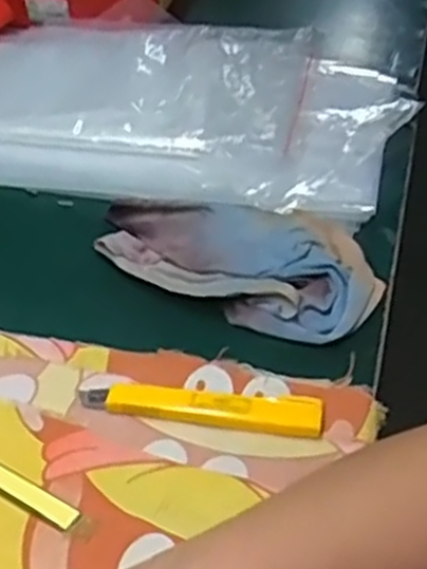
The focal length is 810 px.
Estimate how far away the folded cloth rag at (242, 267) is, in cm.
50.7
